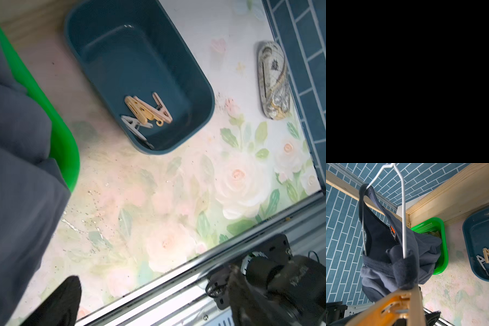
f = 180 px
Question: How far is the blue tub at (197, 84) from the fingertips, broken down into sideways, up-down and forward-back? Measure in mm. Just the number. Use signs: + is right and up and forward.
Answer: (79, 75, 294)

